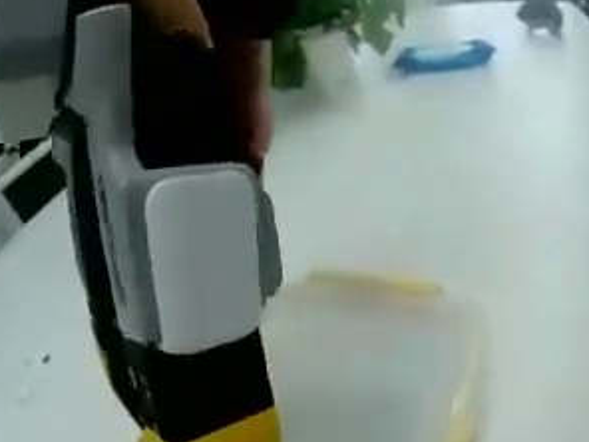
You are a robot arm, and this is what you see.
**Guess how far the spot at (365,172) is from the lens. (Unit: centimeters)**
41.9

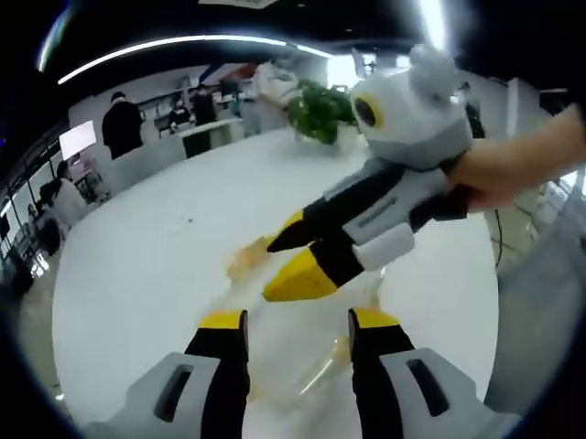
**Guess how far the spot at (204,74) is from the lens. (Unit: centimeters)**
281.9

